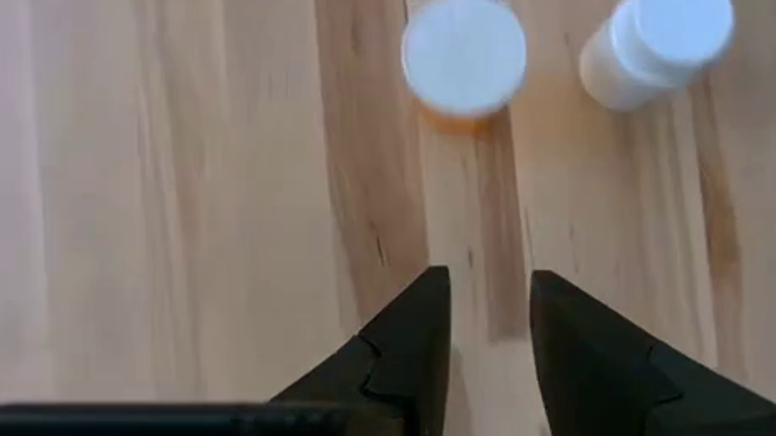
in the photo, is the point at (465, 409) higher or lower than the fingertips lower
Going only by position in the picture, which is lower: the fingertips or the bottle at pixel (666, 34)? the fingertips
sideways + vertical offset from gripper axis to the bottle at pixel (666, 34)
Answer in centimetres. right by 6.6 cm; up by 4.7 cm
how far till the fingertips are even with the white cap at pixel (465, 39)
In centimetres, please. approximately 10.4 cm
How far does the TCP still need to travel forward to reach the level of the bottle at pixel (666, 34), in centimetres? approximately 10.3 cm
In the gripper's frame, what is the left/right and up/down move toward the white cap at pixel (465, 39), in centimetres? left by 0.5 cm; up by 4.5 cm
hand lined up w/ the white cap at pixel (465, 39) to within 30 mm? no
